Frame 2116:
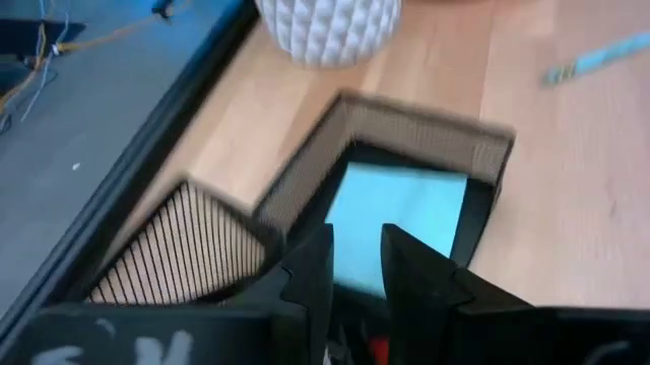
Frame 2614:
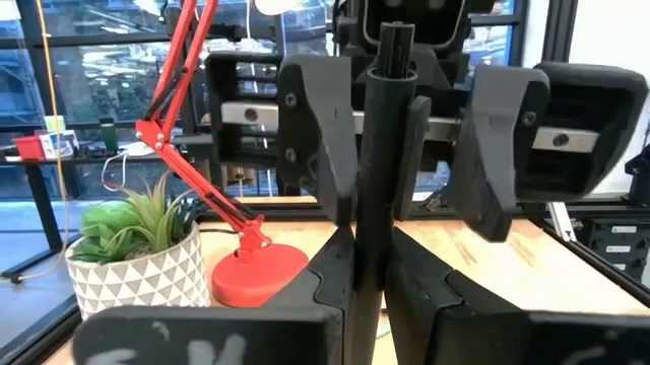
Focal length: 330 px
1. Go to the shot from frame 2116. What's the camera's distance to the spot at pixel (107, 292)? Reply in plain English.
Its depth is about 9.4 in.
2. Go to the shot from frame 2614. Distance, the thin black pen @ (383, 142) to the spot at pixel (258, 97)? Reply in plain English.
approx 4.2 in
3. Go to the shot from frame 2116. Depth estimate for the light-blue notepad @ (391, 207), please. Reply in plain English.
About 8.3 in from the camera.
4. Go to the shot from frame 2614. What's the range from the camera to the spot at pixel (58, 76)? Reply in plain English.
119.3 in or so.
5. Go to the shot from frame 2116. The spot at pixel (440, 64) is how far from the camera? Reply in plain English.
Depth: 11.3 in.
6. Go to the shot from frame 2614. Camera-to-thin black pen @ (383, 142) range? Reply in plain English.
It's about 3.0 in away.
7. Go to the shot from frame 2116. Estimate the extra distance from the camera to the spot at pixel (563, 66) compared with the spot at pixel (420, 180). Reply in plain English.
The gap is 1.4 in.
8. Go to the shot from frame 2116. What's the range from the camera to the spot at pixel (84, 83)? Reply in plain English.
The camera is 68.7 in from the spot at pixel (84, 83).
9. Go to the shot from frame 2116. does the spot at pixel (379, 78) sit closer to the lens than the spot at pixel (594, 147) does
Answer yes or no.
no
